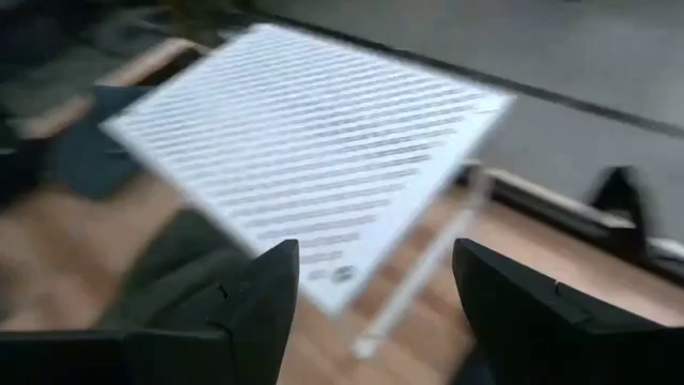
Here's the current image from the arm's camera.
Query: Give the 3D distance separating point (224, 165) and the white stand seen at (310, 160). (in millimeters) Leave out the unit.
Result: 72
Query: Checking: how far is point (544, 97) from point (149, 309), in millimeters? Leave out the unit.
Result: 1831
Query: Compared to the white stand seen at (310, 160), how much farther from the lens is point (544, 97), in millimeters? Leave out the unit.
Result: 1381
